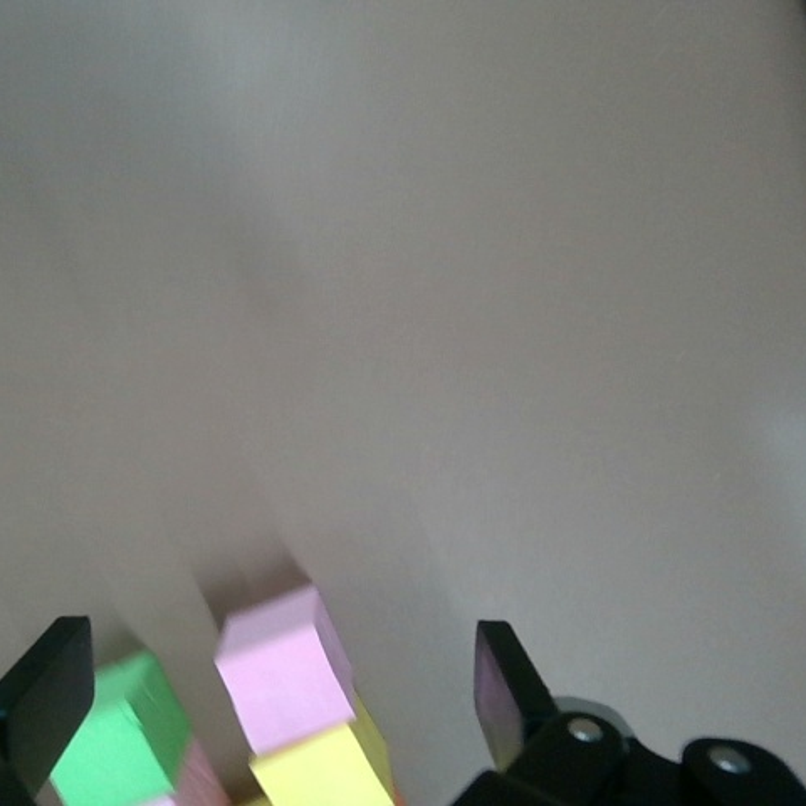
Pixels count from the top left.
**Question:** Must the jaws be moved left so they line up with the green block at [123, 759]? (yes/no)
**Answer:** Yes

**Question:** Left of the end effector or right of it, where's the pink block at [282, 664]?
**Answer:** Easy: left.

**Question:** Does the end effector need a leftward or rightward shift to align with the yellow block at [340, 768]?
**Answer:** Looks like right.

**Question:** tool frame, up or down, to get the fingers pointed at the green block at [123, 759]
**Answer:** Move down.

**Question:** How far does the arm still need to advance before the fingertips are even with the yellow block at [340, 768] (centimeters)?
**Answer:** It's 18.1 cm.

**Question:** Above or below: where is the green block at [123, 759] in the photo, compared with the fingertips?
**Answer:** In the photo, the green block at [123, 759] is below the fingertips.

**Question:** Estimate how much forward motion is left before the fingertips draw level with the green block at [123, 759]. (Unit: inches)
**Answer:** The green block at [123, 759]: 7.4 in.

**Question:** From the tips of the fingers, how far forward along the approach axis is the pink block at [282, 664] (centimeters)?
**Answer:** Roughly 18.2 cm ahead of the tips.

